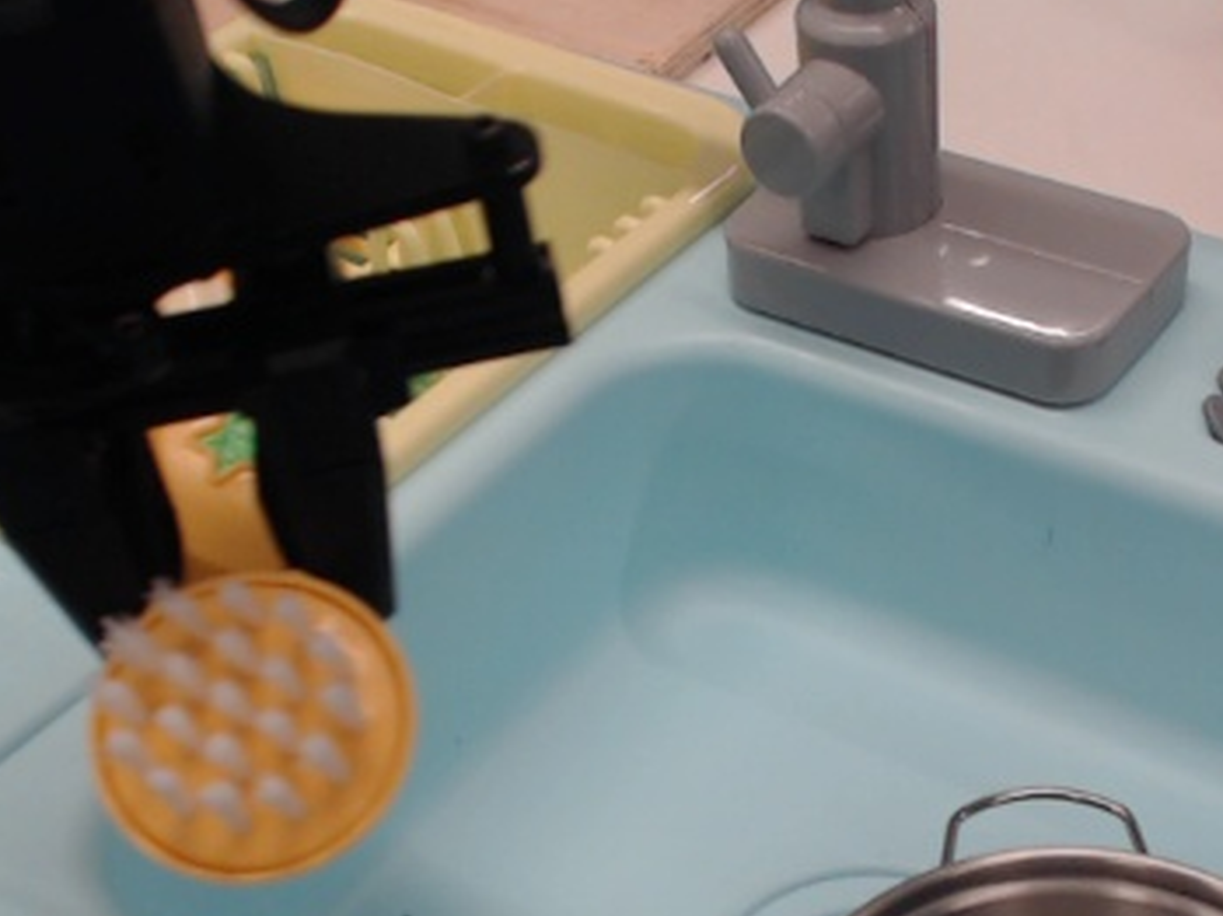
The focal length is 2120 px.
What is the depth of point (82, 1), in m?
0.222
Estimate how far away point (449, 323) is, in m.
0.271
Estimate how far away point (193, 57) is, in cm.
24.5
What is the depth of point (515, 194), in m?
0.258
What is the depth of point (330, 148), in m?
0.262
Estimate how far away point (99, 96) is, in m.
0.231
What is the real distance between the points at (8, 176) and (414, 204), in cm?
4.5
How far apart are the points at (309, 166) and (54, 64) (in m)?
0.038
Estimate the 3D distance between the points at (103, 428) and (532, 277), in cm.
5.8
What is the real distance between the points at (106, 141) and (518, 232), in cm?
5.1
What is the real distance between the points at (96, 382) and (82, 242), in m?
0.026
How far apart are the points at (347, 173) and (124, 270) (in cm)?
3.0
